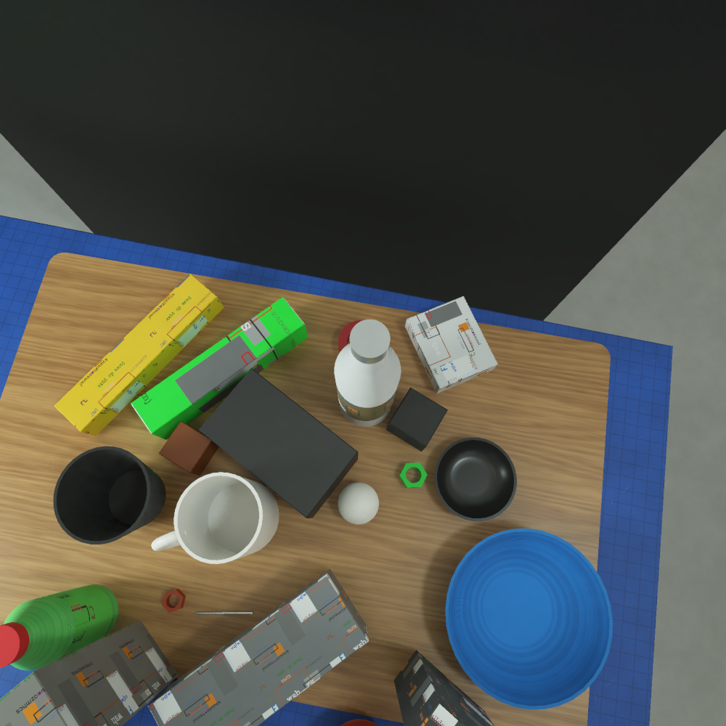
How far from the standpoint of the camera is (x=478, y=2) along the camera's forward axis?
0.569 meters

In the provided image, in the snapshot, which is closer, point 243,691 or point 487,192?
point 243,691

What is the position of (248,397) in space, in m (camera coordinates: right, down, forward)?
(-0.114, 0.034, 0.559)

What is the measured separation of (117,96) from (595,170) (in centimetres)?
70.0

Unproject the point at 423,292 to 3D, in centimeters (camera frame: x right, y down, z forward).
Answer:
(13.9, -16.2, 129.1)

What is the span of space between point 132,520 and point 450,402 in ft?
1.206

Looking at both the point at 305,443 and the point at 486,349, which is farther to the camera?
the point at 486,349

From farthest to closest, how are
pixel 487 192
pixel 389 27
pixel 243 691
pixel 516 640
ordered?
pixel 487 192, pixel 389 27, pixel 516 640, pixel 243 691

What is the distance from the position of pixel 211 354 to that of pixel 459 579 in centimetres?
34.4

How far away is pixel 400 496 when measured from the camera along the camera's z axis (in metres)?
0.610

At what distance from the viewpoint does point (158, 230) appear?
4.142ft

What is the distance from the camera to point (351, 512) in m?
0.567

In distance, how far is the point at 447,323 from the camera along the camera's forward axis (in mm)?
633

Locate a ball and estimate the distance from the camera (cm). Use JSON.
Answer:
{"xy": [358, 503], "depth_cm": 56.6}

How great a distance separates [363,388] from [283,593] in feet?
0.837

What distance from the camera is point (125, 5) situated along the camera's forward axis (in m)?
0.666

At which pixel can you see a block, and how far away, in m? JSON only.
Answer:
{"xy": [416, 419], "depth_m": 0.586}

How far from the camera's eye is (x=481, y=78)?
2.172 ft

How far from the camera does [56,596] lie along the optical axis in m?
0.500
